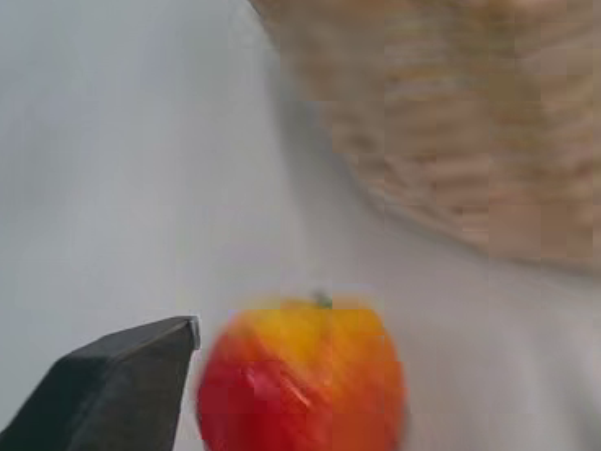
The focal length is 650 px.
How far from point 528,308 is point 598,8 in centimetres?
9.2

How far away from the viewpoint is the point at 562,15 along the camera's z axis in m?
0.110

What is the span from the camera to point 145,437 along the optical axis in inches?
3.20

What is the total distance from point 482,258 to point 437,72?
7.4cm

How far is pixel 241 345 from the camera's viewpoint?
153 millimetres

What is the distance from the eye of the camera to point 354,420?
14.6cm

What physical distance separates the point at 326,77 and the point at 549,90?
0.057 metres

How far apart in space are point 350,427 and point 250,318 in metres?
0.037

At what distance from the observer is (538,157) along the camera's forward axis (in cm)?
14.3

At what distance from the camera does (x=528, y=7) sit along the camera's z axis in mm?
110

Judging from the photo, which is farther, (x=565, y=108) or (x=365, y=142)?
(x=365, y=142)

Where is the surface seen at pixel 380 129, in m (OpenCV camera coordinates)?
(0.021, -0.024, 0.166)

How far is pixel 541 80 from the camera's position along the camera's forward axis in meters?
0.124

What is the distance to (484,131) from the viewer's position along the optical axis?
0.476 feet

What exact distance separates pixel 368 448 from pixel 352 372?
0.019 metres

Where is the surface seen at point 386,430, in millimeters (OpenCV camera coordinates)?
(21, 50, 153)

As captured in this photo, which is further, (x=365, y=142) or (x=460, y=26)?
(x=365, y=142)

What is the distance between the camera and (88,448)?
2.64 inches

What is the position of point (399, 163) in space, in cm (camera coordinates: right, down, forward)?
(2.7, -1.7, 17.4)
